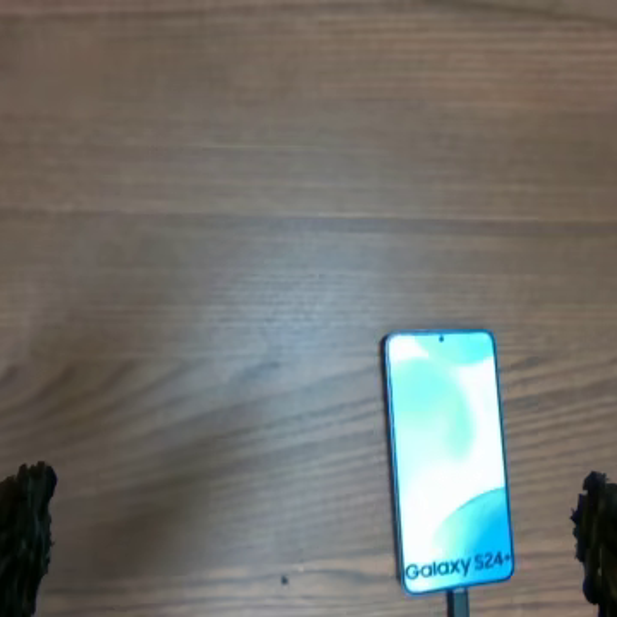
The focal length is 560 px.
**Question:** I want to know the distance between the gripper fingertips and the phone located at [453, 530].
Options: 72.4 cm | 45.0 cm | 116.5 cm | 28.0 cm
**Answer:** 28.0 cm

